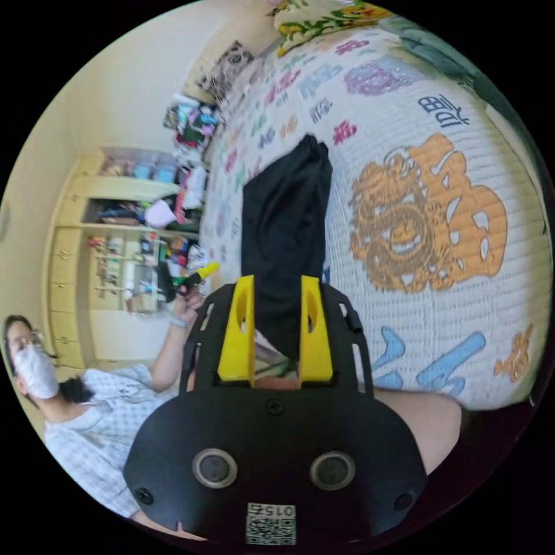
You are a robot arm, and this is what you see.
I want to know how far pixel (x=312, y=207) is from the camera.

0.205 meters.

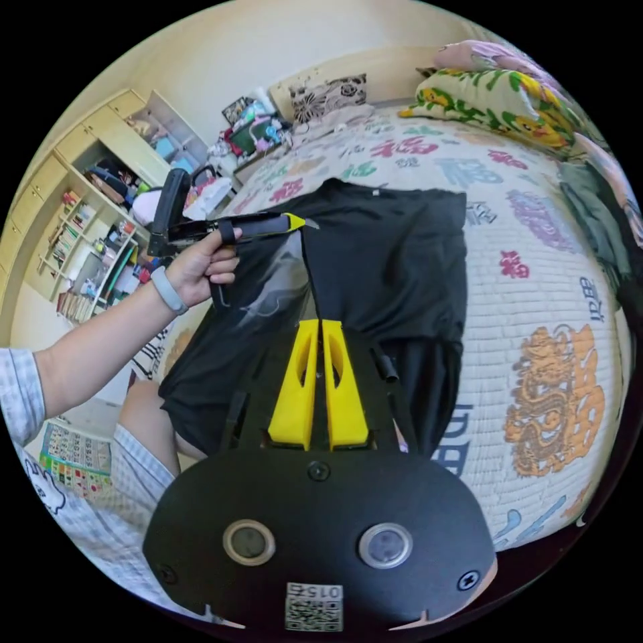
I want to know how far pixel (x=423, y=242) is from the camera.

0.200 meters.

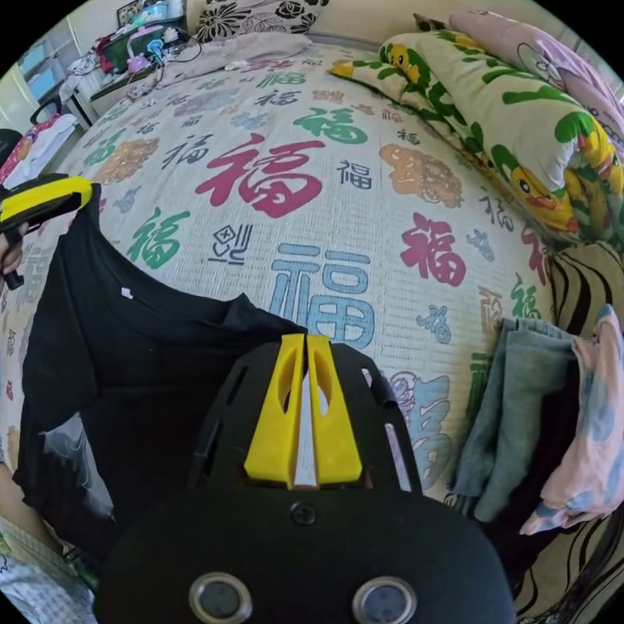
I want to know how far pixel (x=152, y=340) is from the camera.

0.237 meters.

